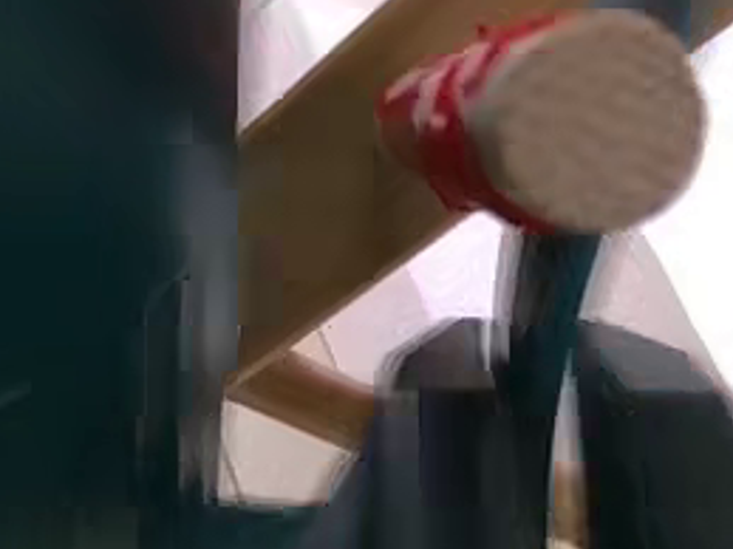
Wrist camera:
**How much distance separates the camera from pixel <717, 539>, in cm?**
That's 7.0cm.

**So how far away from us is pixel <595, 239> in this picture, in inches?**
Maybe 3.0in.

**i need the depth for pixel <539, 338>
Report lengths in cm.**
It's roughly 8.7cm from the lens.

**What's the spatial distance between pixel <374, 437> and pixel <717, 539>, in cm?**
That's roughly 2.4cm.

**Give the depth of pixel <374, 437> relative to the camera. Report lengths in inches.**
The camera is 3.1in from pixel <374, 437>.

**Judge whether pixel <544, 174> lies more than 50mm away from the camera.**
yes

